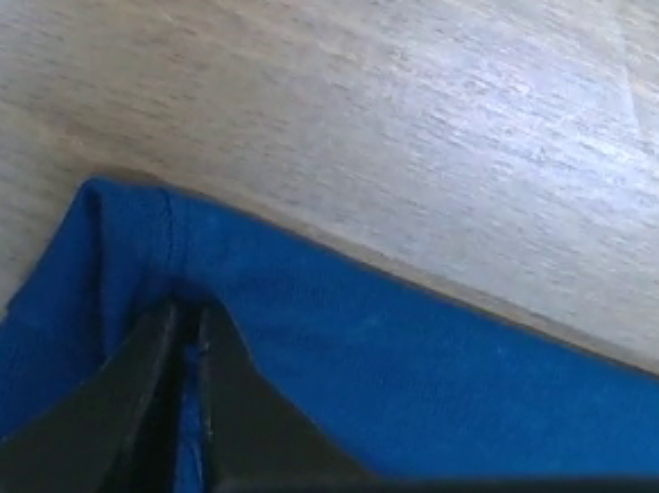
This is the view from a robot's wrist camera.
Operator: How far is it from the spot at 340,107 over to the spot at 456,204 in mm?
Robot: 27
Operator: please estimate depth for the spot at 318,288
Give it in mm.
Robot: 154
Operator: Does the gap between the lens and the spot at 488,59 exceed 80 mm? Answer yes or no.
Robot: Yes.
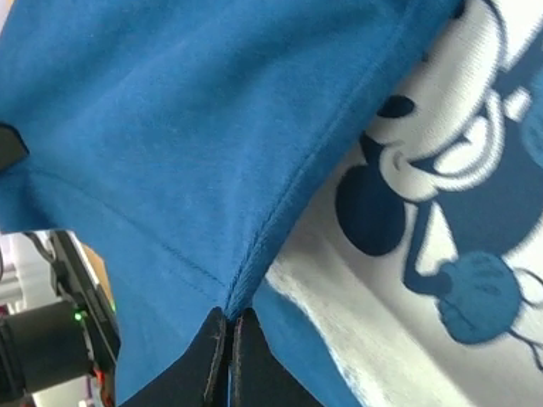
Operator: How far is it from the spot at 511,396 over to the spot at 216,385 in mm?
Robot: 75
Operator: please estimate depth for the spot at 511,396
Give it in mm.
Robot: 127
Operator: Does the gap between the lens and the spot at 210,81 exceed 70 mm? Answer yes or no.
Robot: Yes.
